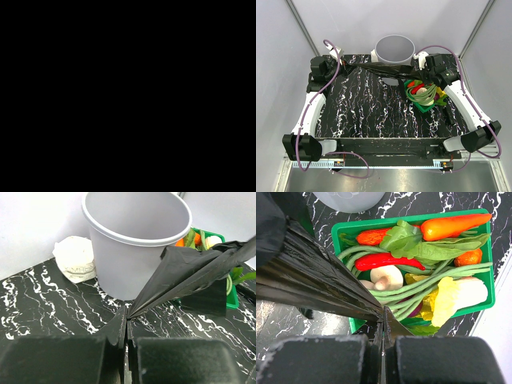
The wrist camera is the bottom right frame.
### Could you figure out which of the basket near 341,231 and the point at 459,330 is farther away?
The point at 459,330.

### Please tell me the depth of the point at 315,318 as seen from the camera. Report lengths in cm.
37.2 cm.

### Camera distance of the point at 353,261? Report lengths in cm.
32.3 cm.

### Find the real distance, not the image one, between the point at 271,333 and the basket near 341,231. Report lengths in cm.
28.1 cm.

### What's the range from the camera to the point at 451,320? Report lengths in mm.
455 mm.

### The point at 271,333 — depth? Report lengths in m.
0.355 m.

